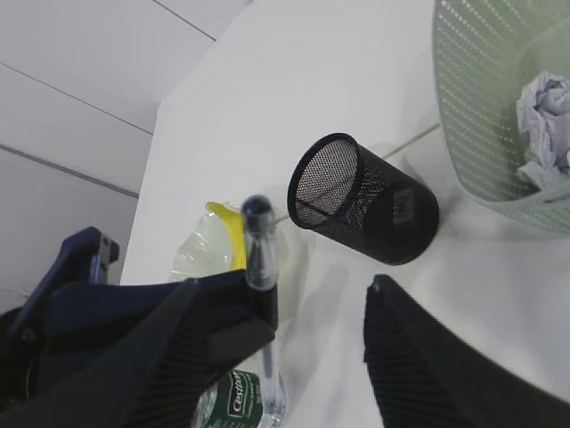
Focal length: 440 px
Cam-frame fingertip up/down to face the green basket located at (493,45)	up
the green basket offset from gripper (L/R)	right by 18 cm
